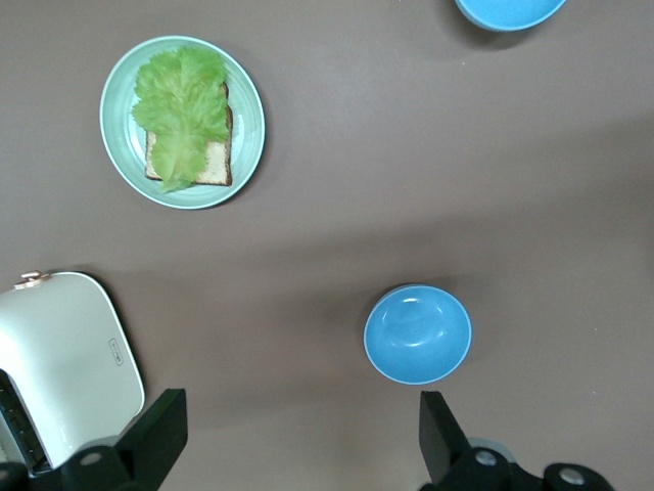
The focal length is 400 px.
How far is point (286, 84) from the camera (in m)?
0.481
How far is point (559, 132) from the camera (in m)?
0.486
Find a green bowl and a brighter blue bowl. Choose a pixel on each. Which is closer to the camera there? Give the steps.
Green bowl: pixel (124, 137), depth ≈ 48.3 cm
Brighter blue bowl: pixel (419, 327), depth ≈ 54.3 cm
Compare the depths: 48.3 < 54.3
Closer: green bowl
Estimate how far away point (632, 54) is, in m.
0.463
